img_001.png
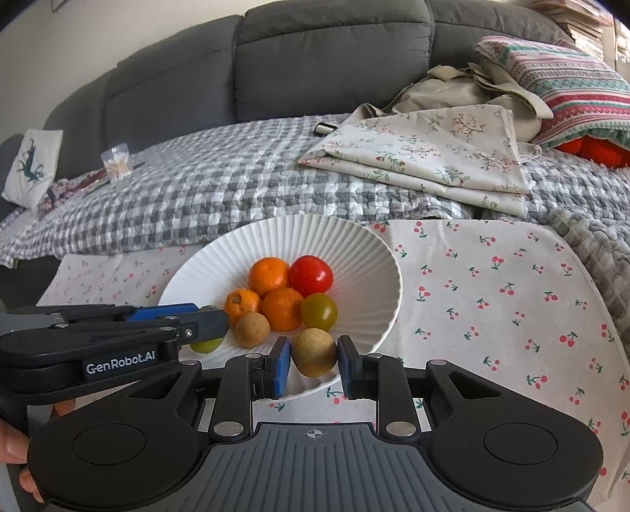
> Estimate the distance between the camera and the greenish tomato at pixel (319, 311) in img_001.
22.1 cm
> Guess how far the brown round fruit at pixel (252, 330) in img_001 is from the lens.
22.2 cm
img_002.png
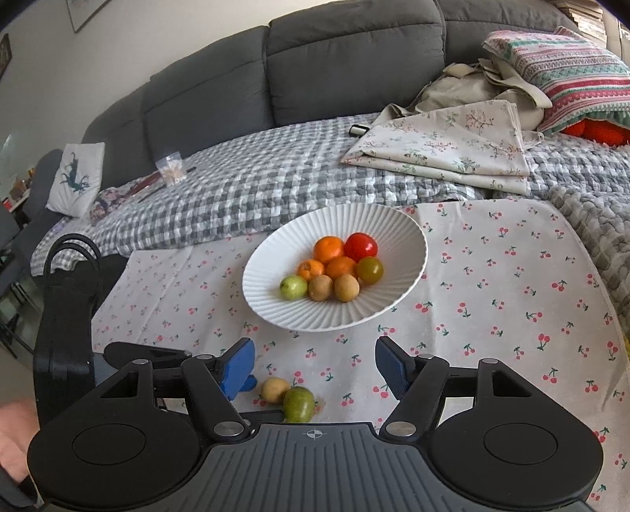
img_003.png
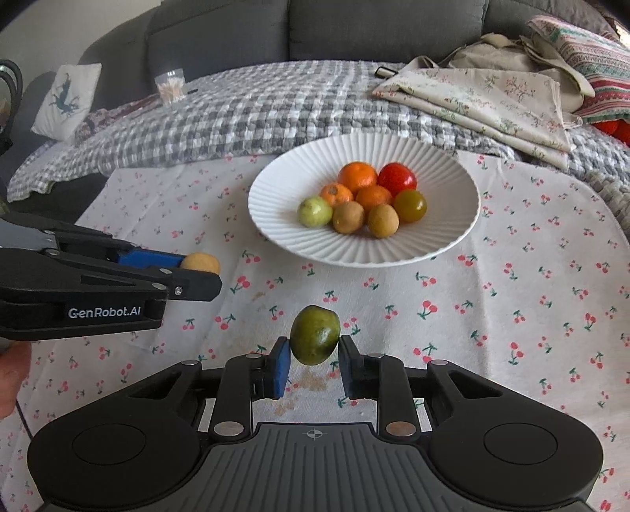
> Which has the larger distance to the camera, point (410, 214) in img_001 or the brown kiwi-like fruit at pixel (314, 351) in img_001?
point (410, 214) in img_001
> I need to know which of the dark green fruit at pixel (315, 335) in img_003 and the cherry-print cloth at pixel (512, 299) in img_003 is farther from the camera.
the cherry-print cloth
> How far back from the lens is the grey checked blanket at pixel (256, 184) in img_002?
50.8 cm
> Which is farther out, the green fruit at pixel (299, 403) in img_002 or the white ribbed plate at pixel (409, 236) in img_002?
the white ribbed plate
